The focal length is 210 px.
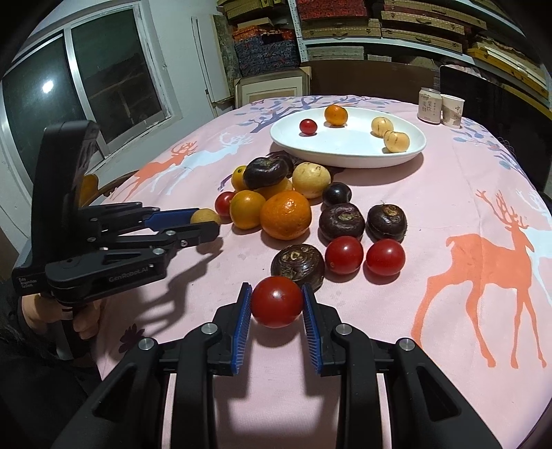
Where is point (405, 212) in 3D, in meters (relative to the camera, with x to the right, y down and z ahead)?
(0.134, -0.024, 0.194)

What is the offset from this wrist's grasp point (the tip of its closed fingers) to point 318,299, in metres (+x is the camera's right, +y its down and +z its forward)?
(0.029, 0.011, 0.021)

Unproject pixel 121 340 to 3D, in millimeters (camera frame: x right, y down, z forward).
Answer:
(-140, 94, 135)

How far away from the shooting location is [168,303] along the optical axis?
16.4cm

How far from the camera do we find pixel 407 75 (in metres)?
0.834

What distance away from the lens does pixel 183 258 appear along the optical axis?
203 millimetres

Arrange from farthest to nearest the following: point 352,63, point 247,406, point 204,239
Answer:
1. point 352,63
2. point 204,239
3. point 247,406

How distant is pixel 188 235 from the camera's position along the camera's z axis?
155 millimetres

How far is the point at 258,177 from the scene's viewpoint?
0.202m

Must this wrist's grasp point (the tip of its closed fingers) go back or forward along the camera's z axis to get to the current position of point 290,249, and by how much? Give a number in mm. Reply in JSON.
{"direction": "forward", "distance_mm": 34}

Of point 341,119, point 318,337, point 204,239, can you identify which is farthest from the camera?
point 341,119

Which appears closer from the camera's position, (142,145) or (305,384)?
(305,384)

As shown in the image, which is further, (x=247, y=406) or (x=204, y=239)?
(x=204, y=239)

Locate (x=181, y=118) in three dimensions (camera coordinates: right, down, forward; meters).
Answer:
(-0.696, -0.846, 1.259)

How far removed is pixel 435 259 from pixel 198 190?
1.005 ft

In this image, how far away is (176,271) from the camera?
7.52 inches

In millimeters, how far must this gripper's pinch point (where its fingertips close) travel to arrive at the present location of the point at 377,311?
72

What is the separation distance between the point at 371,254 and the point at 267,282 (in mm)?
83

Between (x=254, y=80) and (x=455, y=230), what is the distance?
67.85 inches

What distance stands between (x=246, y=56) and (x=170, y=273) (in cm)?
190.4

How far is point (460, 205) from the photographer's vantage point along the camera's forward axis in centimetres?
18.0

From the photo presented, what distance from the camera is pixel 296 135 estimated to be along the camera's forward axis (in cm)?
35.3

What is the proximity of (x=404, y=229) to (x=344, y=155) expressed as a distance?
109 mm

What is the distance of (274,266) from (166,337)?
106mm

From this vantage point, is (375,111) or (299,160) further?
(375,111)

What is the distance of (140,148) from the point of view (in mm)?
1084

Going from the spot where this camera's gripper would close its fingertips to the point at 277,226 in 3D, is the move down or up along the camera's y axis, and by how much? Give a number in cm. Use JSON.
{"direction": "up", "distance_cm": 4.4}
